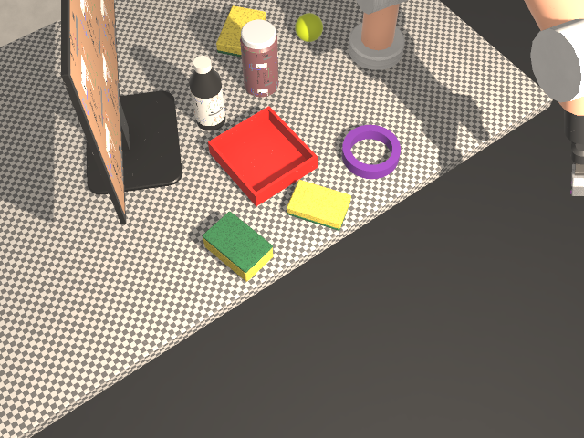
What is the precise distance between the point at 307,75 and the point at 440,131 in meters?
0.285

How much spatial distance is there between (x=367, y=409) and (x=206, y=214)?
0.955 m

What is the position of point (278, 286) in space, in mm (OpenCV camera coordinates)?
(-40, 201, 2182)

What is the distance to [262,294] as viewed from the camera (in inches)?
85.39

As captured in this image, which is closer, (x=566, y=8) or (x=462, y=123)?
(x=566, y=8)

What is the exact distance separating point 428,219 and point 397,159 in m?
1.026

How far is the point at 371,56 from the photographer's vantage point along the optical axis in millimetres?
1423

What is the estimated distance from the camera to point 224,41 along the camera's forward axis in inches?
57.30

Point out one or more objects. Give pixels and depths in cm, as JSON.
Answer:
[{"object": "monitor", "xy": [102, 109], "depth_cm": 102.4}]

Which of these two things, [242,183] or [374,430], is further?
[374,430]

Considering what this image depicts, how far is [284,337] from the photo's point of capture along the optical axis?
6.886 ft

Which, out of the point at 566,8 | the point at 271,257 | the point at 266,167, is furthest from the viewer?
the point at 266,167

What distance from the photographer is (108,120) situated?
3.480ft

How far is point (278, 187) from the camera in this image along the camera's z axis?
128.9cm

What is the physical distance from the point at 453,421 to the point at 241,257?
3.467 ft

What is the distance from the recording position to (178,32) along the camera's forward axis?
150.6cm

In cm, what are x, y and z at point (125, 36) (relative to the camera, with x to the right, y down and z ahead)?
(-34.3, -37.7, 150.1)

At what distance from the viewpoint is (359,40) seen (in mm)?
1445
